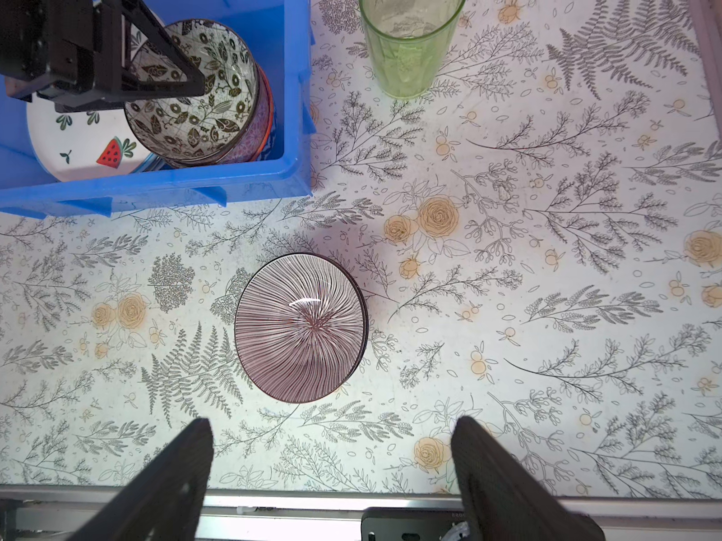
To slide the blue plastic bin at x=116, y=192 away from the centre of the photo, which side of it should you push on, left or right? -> Right
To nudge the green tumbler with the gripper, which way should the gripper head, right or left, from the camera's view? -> Right
